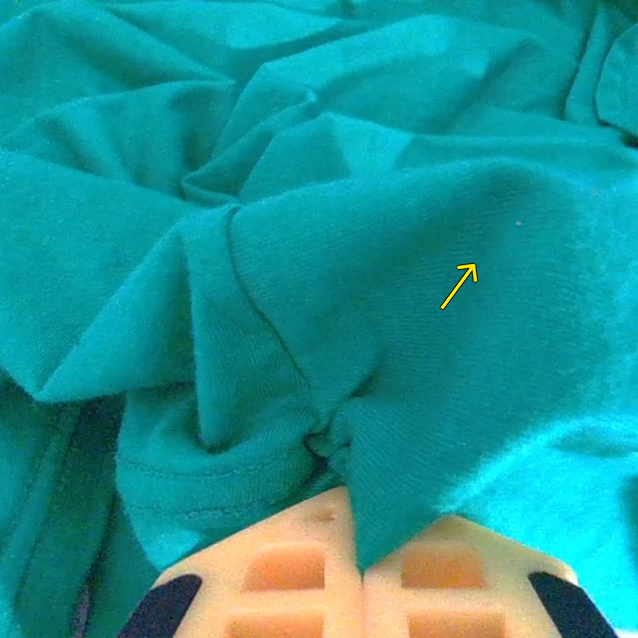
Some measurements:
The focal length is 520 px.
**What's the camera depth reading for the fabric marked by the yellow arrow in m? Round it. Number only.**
0.07

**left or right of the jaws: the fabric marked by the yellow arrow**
right

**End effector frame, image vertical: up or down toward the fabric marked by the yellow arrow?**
up

